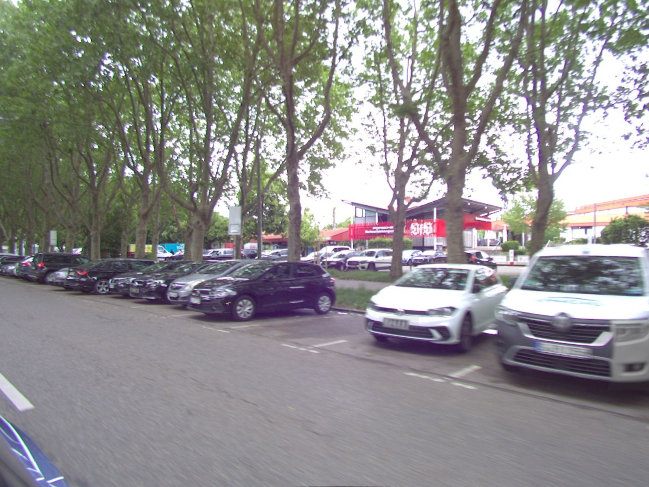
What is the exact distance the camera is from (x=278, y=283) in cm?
1007

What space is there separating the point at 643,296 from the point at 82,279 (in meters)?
17.1

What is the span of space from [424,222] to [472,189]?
2425cm

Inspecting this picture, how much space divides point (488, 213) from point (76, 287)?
51.0 meters

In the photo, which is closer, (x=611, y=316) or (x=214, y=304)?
(x=611, y=316)

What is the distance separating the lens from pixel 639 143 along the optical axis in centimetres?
2002

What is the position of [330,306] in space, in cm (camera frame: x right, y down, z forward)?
(17, 172, 1133)

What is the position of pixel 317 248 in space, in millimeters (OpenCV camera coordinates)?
(-386, 295, 24002)

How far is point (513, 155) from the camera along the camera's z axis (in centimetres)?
2363

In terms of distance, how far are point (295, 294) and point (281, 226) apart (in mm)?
52239

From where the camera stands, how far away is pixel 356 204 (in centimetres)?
5237

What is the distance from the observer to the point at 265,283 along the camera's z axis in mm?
9967

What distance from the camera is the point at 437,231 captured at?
144 feet

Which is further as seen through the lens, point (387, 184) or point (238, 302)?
point (387, 184)

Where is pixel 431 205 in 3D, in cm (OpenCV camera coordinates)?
(1193, -408, 4440)

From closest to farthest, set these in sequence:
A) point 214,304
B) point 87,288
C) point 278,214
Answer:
point 214,304 → point 87,288 → point 278,214

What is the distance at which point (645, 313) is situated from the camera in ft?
13.3

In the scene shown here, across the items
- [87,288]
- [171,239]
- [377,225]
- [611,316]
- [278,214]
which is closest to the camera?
[611,316]

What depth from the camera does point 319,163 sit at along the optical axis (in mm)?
30273

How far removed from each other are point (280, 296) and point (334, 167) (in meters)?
22.7

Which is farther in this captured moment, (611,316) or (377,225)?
(377,225)

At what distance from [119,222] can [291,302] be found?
46.3 m

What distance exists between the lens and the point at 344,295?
45.9 feet
